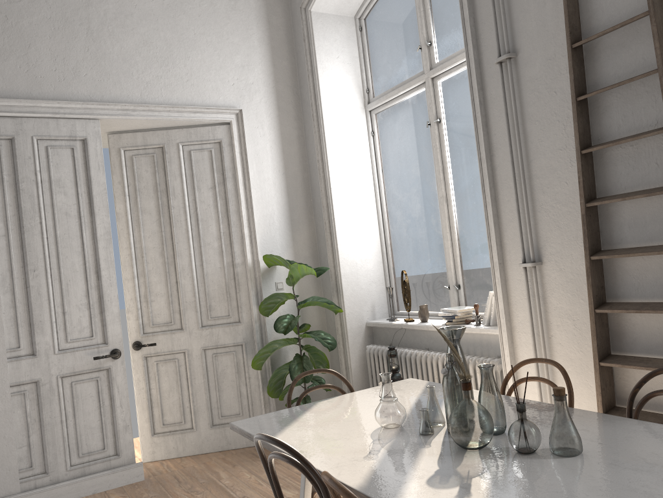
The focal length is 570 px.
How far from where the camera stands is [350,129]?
17.0ft

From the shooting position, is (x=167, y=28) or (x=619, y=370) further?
(x=167, y=28)

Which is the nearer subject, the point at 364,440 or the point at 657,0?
the point at 364,440

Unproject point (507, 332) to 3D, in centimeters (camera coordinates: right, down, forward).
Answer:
(103, 46, 337)

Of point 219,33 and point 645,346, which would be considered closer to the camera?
point 645,346

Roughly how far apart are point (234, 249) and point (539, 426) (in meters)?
3.32

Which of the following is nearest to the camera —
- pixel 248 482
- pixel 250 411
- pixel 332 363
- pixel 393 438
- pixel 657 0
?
pixel 393 438

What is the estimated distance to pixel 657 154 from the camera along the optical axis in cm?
256

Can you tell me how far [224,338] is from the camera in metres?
4.96

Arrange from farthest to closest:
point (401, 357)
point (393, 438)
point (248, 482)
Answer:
1. point (401, 357)
2. point (248, 482)
3. point (393, 438)

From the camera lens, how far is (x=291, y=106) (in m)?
5.32

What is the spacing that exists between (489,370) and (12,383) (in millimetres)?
3470

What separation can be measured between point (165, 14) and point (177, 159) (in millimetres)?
1198

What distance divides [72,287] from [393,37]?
3.31 meters

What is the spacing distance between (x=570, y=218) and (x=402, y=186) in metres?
2.15

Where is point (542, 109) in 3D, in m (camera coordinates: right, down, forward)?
(1.12, -0.77, 3.06)

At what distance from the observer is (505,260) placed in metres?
3.38

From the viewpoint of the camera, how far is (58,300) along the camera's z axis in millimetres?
4275

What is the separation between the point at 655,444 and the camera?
186 cm

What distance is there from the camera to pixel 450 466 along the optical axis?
6.14ft

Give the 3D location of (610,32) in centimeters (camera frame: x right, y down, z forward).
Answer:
(131, -104, 270)

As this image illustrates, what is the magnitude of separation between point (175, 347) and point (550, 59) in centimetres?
361

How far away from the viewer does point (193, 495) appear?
3993 millimetres
